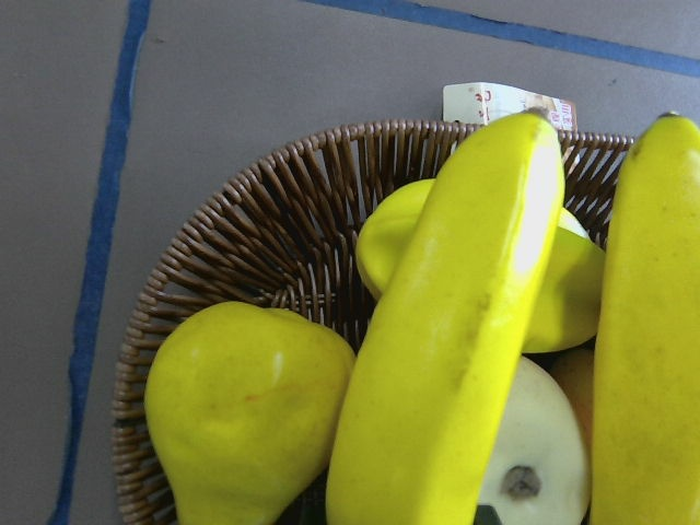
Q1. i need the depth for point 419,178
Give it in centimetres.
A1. It's 22.0 cm away.

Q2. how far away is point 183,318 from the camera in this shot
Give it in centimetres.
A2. The depth is 19.7 cm.

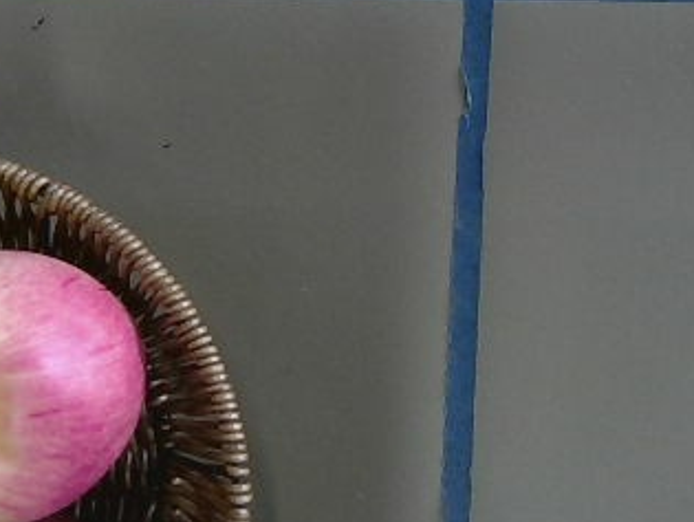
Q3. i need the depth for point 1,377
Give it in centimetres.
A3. It's 29.4 cm away.

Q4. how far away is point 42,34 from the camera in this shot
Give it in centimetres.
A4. The depth is 37.7 cm.

